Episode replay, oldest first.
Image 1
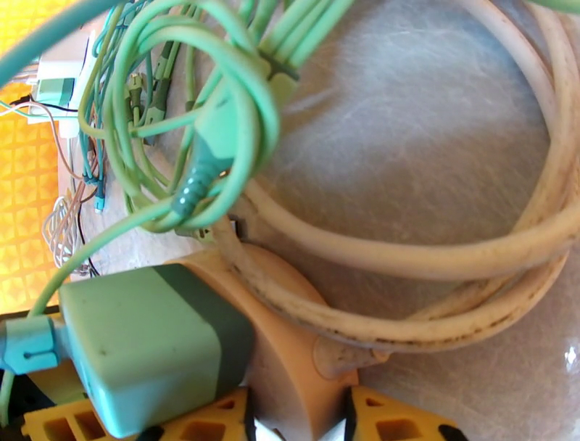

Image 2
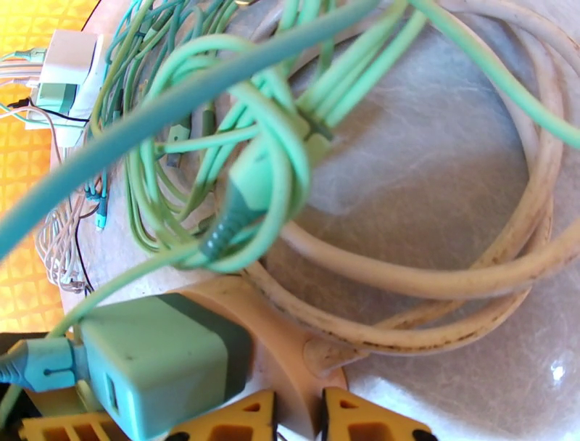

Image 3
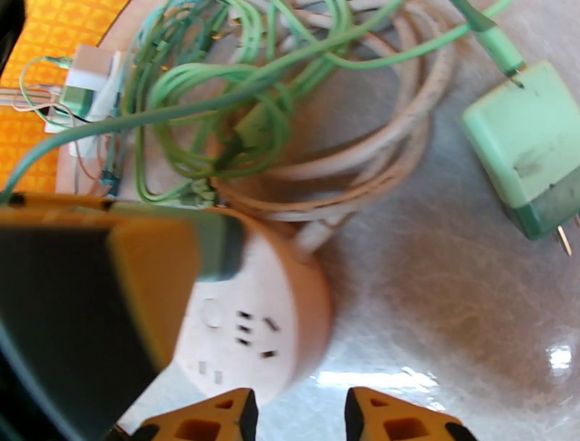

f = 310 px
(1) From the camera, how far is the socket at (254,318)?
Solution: 121 millimetres
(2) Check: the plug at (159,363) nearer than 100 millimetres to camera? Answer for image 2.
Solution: yes
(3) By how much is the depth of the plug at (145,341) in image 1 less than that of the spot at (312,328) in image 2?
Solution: 21 millimetres
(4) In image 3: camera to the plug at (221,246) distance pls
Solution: 108 millimetres
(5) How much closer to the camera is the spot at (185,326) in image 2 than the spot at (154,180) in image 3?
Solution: 120 millimetres
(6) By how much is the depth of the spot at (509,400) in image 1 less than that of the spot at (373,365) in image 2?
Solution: 30 millimetres
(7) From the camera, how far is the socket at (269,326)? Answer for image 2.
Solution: 90 millimetres
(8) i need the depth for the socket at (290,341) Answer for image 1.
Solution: 79 millimetres
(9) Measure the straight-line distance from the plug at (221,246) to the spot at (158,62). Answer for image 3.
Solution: 206 millimetres
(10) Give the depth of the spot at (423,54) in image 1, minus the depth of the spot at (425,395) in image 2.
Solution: -23 millimetres
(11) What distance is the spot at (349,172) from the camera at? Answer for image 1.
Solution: 82 millimetres
